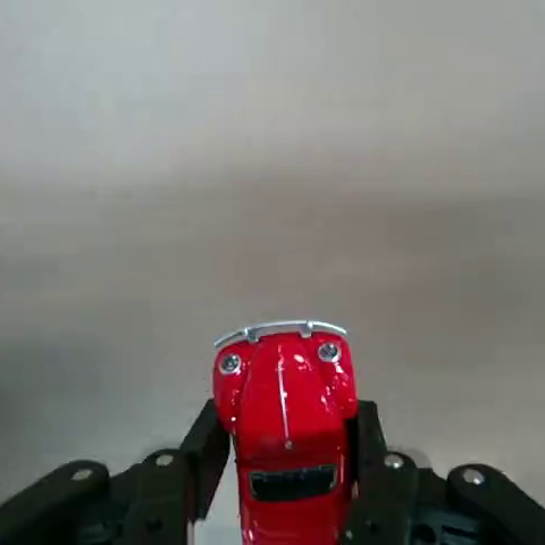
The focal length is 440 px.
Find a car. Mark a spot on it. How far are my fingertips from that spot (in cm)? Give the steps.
Where the fingertips would meet: at (293, 421), depth ≈ 15.6 cm
Car: at (285, 413), depth ≈ 12.6 cm
Forward = object depth − fingertip depth = 12.6 − 15.6 = -3.0 cm
Right of the fingertips ≈ -0.1 cm
Down from the fingertips ≈ -1.2 cm
Distance = √(forward² + right² + down²) = √((-3.0)² + (-0.1)² + (-1.2)²) = 3.2 cm
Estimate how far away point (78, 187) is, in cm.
26.4
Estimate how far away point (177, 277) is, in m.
0.287
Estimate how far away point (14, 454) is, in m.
0.332
